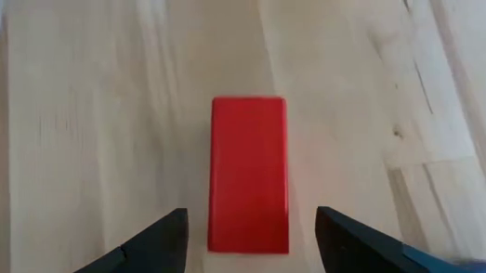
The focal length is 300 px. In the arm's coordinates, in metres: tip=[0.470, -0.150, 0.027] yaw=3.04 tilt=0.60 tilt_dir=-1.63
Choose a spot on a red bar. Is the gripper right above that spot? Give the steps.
Red bar: at (248, 174)
Spot straight below the gripper: (256, 219)
Error right in the image ≈ -0.003 m
Error up in the image ≈ 0.017 m
Image right, in the arm's axes = (cos(yaw), sin(yaw)) = (cos(3.04), sin(3.04)) = (-0.995, 0.101)
Image up, in the arm's axes = (-sin(yaw), cos(yaw)) = (-0.101, -0.995)
Move = error right × image right + error up × image up = -0.003 × (-0.995, 0.101) + 0.017 × (-0.101, -0.995) = (0.001, -0.017) m
Goal = tip + move = (0.470, -0.150) + (0.001, -0.017) = (0.471, -0.167) m
Length of the move = √(0.001² + (-0.017)²) = 0.017 m
Lined up (within 0.02 m)? 0.017 < 0.02, so yes
